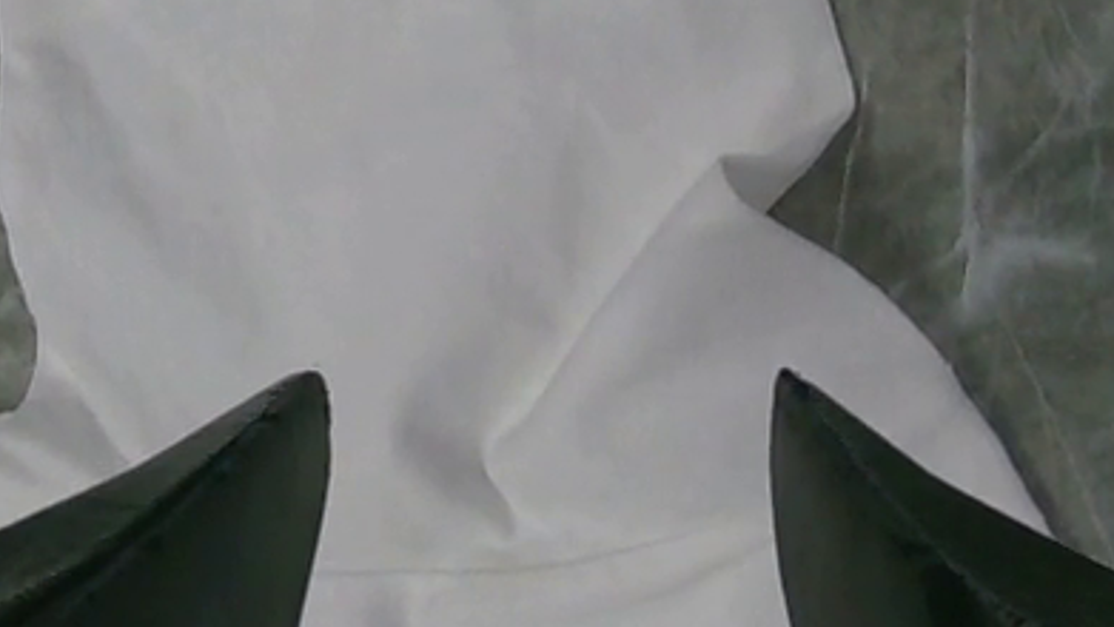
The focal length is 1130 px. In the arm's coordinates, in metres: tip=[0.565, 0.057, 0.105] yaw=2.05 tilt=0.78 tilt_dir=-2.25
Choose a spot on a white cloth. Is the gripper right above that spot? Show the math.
White cloth: pixel (420, 89)
Going straight down, the gripper lands at: (688, 303)
Gap right in the picture ≈ -0.064 m
Gap up in the picture ≈ 0.039 m
Picture right, in the arm's axes = (cos(yaw), sin(yaw)) = (cos(2.05), sin(2.05)) = (-0.461, 0.887)
Picture up, in the arm's axes = (-sin(yaw), cos(yaw)) = (-0.887, -0.461)
Move = gap right · picture right + gap up · picture up = -0.064 · (-0.461, 0.887) + 0.039 · (-0.887, -0.461) = (-0.005, -0.075) m
New position = tip + move = (0.565, 0.057) + (-0.005, -0.075) = (0.560, -0.018) m
Length of the move = √((-0.005)² + (-0.075)²) = 0.075 m
Lined up (within 0.02 m)? 0.075 ≥ 0.02, so no
